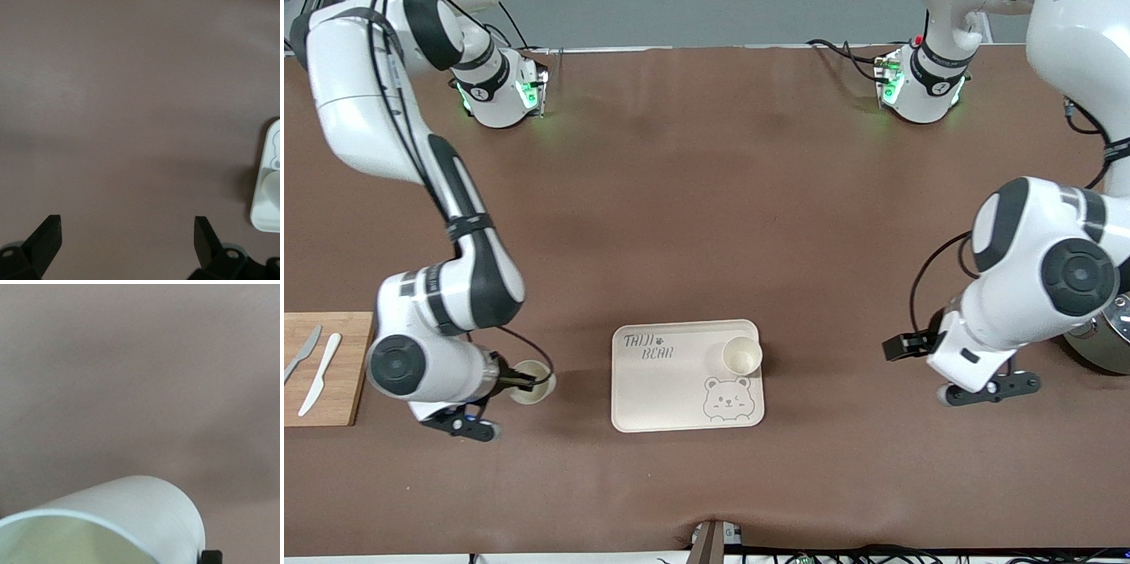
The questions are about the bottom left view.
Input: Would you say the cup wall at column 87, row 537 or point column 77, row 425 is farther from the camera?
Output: point column 77, row 425
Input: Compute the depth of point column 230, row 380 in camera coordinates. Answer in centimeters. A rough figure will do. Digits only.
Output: 25
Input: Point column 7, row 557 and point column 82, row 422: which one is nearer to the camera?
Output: point column 7, row 557
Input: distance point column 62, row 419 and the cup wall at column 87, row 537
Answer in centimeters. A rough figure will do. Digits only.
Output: 8
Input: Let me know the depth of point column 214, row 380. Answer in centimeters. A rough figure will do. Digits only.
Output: 25
